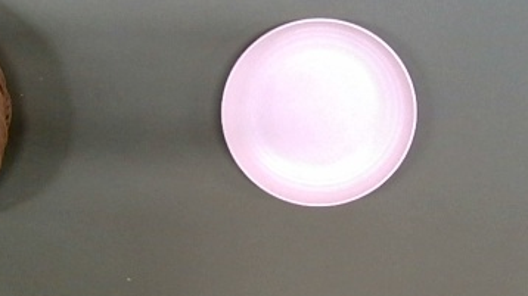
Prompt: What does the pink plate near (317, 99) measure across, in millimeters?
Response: around 195 mm

